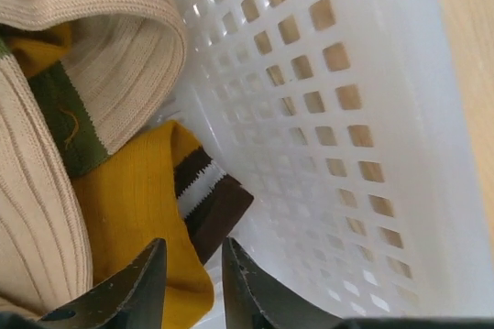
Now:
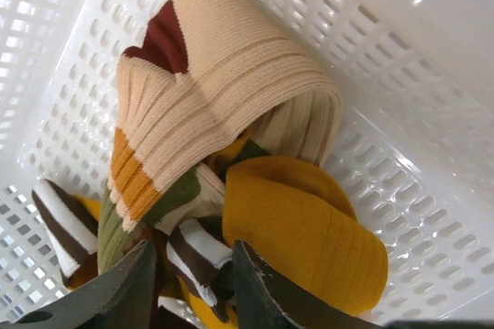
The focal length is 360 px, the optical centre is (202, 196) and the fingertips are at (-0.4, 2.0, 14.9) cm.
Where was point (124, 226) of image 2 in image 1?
out of view
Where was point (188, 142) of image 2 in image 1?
out of view
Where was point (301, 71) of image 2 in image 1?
out of view
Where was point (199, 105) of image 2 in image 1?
out of view
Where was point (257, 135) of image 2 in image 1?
[74, 65]
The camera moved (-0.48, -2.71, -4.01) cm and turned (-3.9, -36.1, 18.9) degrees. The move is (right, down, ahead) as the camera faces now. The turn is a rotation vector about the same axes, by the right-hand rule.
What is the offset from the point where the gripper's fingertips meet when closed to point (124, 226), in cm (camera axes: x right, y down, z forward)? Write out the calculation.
Match in image 1: out of view, so can't triangulate
Depth by eye ≈ 15.9 cm
Right of the camera = (x − centre x) × depth ÷ focal length = (124 − 202) × 15.9 ÷ 360 = -3.4 cm
Down from the camera = (y − centre y) × depth ÷ focal length = (226 − 196) × 15.9 ÷ 360 = 1.3 cm
From the fingertips = (right, down, depth) − fingertips = (-3.4, 1.3, 15.9) − (-0.4, 2.0, 14.9) = (-3.0, -0.7, 1.0) cm
Is that point where the fingertips would close? maybe
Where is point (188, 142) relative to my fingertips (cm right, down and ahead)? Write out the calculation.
Match in image 1: out of view, so can't triangulate
Depth by eye ≈ 15.3 cm
Right of the camera = (x − centre x) × depth ÷ focal length = (188 − 202) × 15.3 ÷ 360 = -0.6 cm
Down from the camera = (y − centre y) × depth ÷ focal length = (142 − 196) × 15.3 ÷ 360 = -2.3 cm
From the fingertips = (right, down, depth) − fingertips = (-0.6, -2.3, 15.3) − (-0.4, 2.0, 14.9) = (-0.2, -4.3, 0.4) cm
Is that point where the fingertips would close? no
